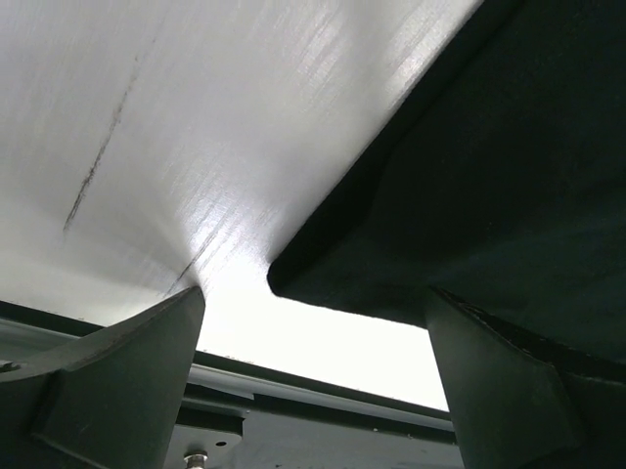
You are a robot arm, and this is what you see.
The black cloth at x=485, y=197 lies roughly seven centimetres from the fingertips.
